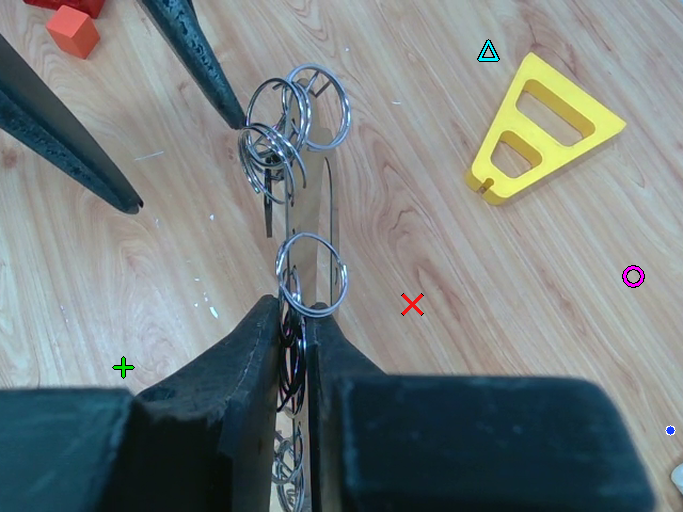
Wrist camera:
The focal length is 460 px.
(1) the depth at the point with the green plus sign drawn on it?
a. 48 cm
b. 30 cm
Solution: b
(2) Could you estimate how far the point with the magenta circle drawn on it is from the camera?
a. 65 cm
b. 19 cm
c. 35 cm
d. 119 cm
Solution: c
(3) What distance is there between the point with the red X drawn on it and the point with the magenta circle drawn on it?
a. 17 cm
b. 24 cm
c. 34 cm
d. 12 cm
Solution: a
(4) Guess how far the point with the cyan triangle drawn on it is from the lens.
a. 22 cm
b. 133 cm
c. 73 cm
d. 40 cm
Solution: d
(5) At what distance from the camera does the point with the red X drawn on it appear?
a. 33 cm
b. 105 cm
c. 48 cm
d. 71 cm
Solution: a
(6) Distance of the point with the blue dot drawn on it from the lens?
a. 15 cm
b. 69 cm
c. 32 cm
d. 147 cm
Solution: c
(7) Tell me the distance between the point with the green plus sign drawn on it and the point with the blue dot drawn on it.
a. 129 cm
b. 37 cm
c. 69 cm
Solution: b
